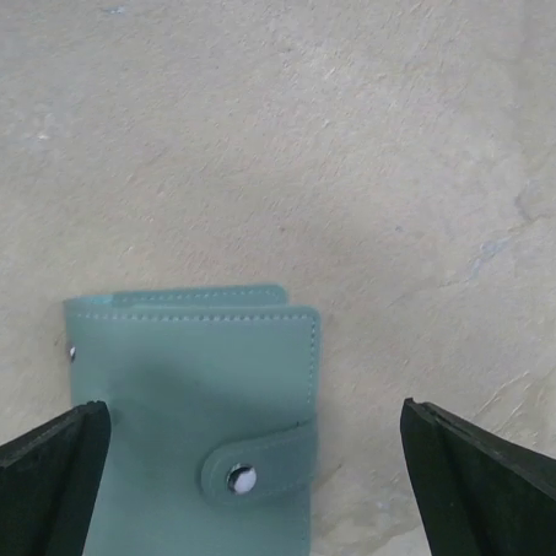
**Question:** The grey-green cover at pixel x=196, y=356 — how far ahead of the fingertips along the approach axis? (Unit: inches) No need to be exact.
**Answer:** Close to 1 in.

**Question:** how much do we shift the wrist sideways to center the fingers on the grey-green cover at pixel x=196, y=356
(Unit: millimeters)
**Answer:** Probably 17 mm left.

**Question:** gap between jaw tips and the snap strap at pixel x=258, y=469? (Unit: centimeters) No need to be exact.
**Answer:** I'd put it at 3 cm.

